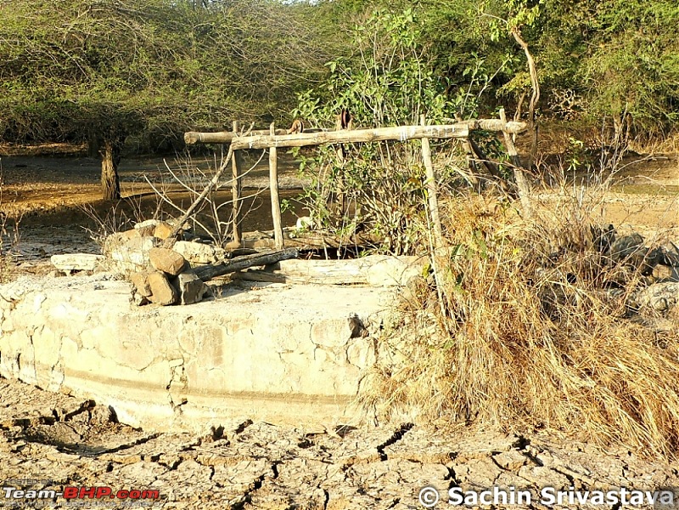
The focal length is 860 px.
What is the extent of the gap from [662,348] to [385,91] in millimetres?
3100

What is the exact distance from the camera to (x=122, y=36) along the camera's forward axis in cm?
1234

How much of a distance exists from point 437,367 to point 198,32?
1000 cm

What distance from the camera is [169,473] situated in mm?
4273

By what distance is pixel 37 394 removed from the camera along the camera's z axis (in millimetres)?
5508

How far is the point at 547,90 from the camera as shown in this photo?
18.8 m

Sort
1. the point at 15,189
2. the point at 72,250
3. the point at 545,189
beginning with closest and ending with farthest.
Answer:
the point at 545,189, the point at 72,250, the point at 15,189

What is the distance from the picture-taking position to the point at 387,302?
5047mm

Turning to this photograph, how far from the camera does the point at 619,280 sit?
523 cm

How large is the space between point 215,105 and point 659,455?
939cm

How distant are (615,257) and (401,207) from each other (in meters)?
1.68

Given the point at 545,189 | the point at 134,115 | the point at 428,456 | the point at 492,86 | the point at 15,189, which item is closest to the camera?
the point at 428,456

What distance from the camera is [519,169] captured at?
5465mm

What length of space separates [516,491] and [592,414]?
2.31 feet

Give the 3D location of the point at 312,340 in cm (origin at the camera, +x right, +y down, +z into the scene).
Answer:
(-15, 48, 488)

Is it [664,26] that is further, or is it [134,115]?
[664,26]

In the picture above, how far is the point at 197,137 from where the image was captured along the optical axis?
21.7 ft

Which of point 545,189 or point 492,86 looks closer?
point 545,189

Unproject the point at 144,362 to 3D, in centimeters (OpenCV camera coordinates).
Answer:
(-117, 64, 515)

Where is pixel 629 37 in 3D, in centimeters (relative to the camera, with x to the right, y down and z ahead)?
(548, -410, 1625)

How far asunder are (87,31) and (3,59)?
1.16 m

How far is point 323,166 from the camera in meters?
7.07

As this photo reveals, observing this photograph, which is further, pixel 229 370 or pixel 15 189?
pixel 15 189
